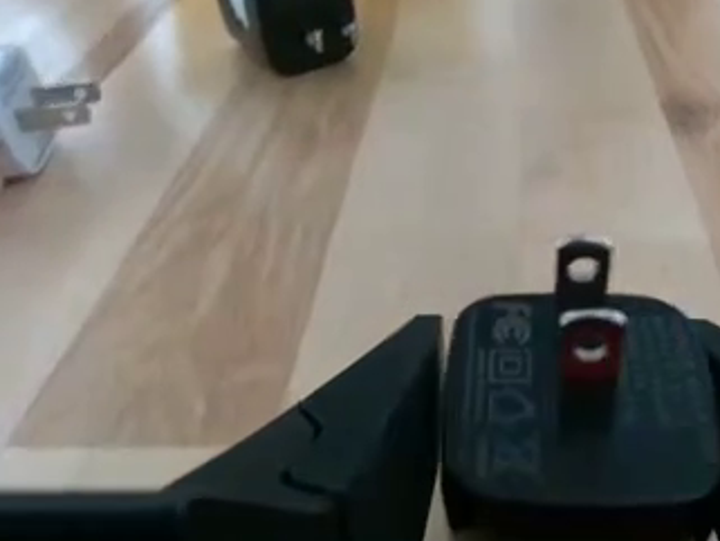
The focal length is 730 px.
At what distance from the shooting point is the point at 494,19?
26.5 centimetres

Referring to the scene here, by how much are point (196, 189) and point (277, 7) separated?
68 millimetres

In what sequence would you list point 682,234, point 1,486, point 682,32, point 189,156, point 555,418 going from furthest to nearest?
point 682,32 > point 189,156 > point 682,234 > point 1,486 > point 555,418

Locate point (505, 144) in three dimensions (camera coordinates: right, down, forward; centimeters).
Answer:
(4.0, -3.5, 19.7)

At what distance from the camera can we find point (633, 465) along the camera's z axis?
0.074 meters

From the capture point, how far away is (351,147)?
0.673ft

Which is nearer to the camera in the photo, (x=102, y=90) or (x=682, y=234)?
(x=682, y=234)

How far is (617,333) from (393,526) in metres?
0.032

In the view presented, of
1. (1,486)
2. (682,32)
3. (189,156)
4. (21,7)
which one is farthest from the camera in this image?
(21,7)

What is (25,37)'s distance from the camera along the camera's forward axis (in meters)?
0.289

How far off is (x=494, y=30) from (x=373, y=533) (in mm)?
222

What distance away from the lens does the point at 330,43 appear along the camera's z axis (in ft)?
0.774

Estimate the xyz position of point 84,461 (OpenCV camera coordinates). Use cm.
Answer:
(-4.5, 3.2, 13.5)

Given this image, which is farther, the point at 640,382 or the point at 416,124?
the point at 416,124

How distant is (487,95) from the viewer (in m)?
0.220

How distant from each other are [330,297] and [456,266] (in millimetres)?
28

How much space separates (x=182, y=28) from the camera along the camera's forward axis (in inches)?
11.15

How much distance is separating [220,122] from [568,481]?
174 millimetres

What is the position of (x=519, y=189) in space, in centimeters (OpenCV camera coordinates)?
(4.0, -2.0, 18.0)

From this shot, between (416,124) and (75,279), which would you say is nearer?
(75,279)

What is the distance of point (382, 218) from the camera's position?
17.7 centimetres

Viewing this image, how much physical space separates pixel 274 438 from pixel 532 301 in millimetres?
40

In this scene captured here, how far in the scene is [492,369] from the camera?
0.088 meters
